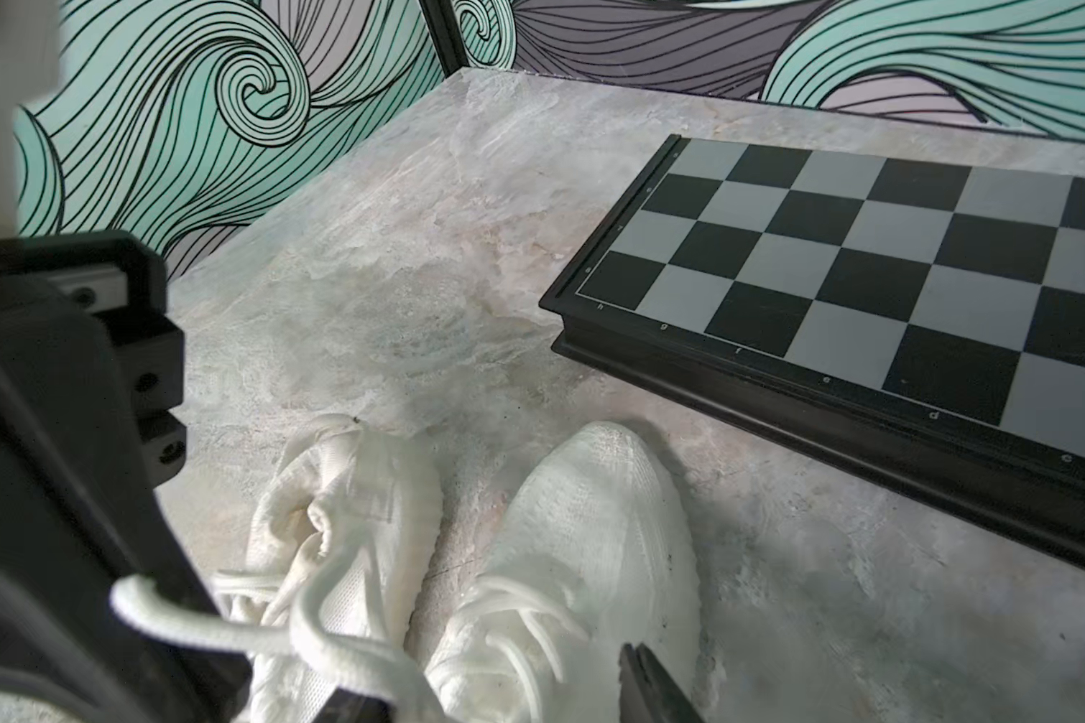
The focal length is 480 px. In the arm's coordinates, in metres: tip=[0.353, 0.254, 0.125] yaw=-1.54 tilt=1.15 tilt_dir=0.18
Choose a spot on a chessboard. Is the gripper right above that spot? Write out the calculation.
Chessboard: at (951, 304)
Spot straight below the gripper: (575, 721)
Offset right in the picture ≈ 0.168 m
Offset up in the picture ≈ 0.134 m
Picture right, in the arm's axes = (cos(yaw), sin(yaw)) = (cos(-1.54), sin(-1.54)) = (0.031, -1.000)
Picture up, in the arm's axes = (-sin(yaw), cos(yaw)) = (1.000, 0.031)
Move = offset right * picture right + offset up * picture up = 0.168 * (0.031, -1.000) + 0.134 * (1.000, 0.031) = (0.139, -0.164) m
New position = tip + move = (0.353, 0.254) + (0.139, -0.164) = (0.492, 0.090) m
Distance to move = sqrt(0.139^2 + (-0.164)^2) = 0.215 m
Lined up (within 0.02 m)? 0.215 >= 0.02, so no
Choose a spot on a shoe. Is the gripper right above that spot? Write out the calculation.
Shoe: at (582, 586)
Spot straight below the gripper: (575, 721)
Offset right in the picture ≈ 0.004 m
Offset up in the picture ≈ 0.042 m
Picture right, in the arm's axes = (cos(yaw), sin(yaw)) = (cos(-1.54), sin(-1.54)) = (0.031, -1.000)
Picture up, in the arm's axes = (-sin(yaw), cos(yaw)) = (1.000, 0.031)
Move = offset right * picture right + offset up * picture up = 0.004 * (0.031, -1.000) + 0.042 * (1.000, 0.031) = (0.042, -0.003) m
New position = tip + move = (0.353, 0.254) + (0.042, -0.003) = (0.395, 0.251) m
Distance to move = sqrt(0.042^2 + (-0.003)^2) = 0.042 m
Lined up (within 0.02 m)? 0.042 >= 0.02, so no
